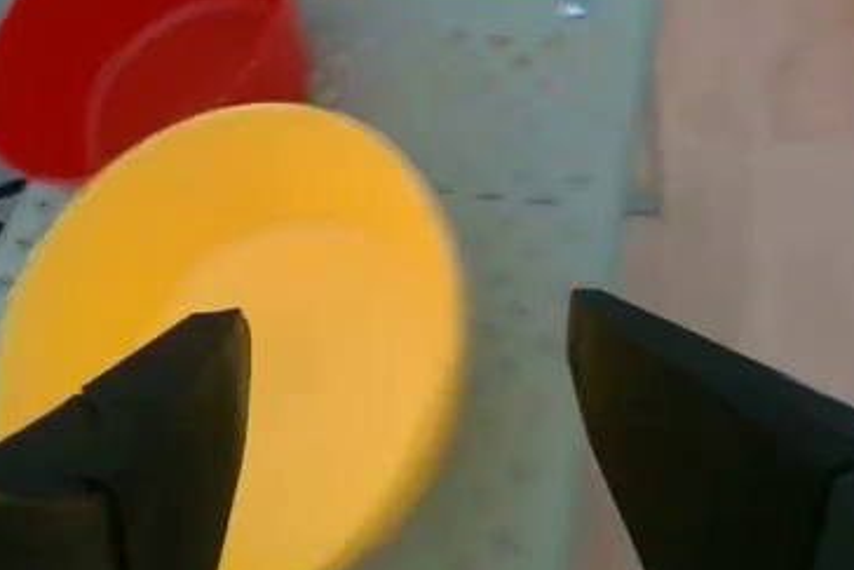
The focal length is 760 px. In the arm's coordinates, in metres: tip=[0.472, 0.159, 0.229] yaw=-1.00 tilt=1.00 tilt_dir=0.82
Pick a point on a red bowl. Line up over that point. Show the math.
Red bowl: at (139, 24)
Where the gripper would land: (511, 470)
Gap right in the image: about -0.117 m
Gap up in the image: about 0.171 m
Image right, in the arm's axes = (cos(yaw), sin(yaw)) = (cos(-1.00), sin(-1.00)) = (0.540, -0.841)
Image up, in the arm's axes = (-sin(yaw), cos(yaw)) = (0.841, 0.540)
Move = gap right * image right + gap up * image up = -0.117 * (0.540, -0.841) + 0.171 * (0.841, 0.540) = (0.081, 0.191) m
Target = tip + move = (0.472, 0.159) + (0.081, 0.191) = (0.553, 0.350) m
Distance to move = sqrt(0.081^2 + 0.191^2) = 0.207 m
Already lined up (within 0.02 m)? 0.207 >= 0.02, so no
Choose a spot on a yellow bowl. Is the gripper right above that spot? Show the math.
Yellow bowl: at (327, 320)
Where the gripper would land: (511, 470)
Gap right in the image: about -0.039 m
Gap up in the image: about 0.036 m
Image right, in the arm's axes = (cos(yaw), sin(yaw)) = (cos(-1.00), sin(-1.00)) = (0.540, -0.841)
Image up, in the arm's axes = (-sin(yaw), cos(yaw)) = (0.841, 0.540)
Move = gap right * image right + gap up * image up = -0.039 * (0.540, -0.841) + 0.036 * (0.841, 0.540) = (0.009, 0.052) m
Target = tip + move = (0.472, 0.159) + (0.009, 0.052) = (0.481, 0.211) m
Distance to move = sqrt(0.009^2 + 0.052^2) = 0.053 m
Lined up (within 0.02 m)? 0.053 >= 0.02, so no
